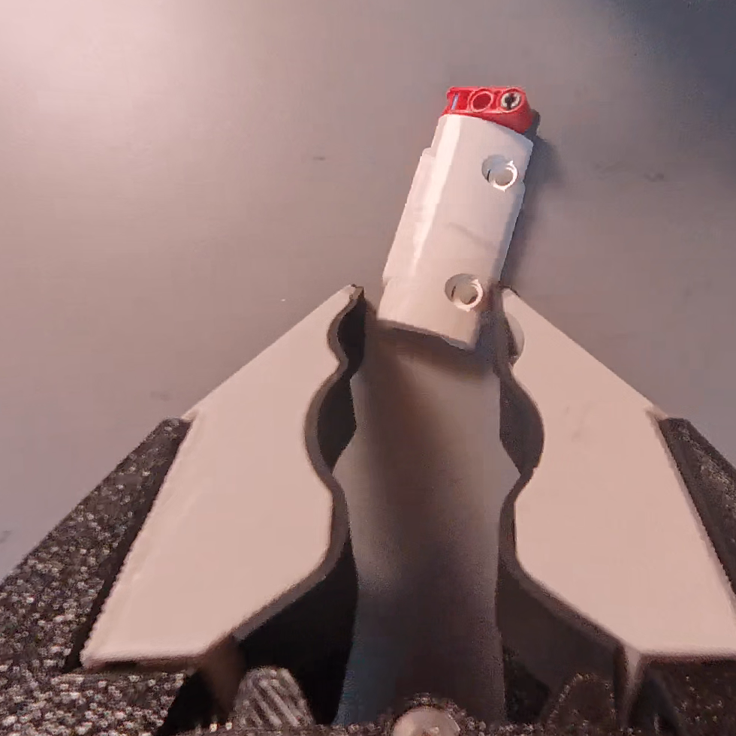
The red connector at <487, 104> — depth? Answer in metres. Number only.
0.151
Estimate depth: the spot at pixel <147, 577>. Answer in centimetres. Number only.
7.5
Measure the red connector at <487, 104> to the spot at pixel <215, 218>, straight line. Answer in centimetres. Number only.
7.6
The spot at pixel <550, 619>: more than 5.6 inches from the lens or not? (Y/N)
N
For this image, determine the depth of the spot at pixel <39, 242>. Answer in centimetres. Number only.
16.4
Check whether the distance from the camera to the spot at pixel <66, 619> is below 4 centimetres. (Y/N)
N
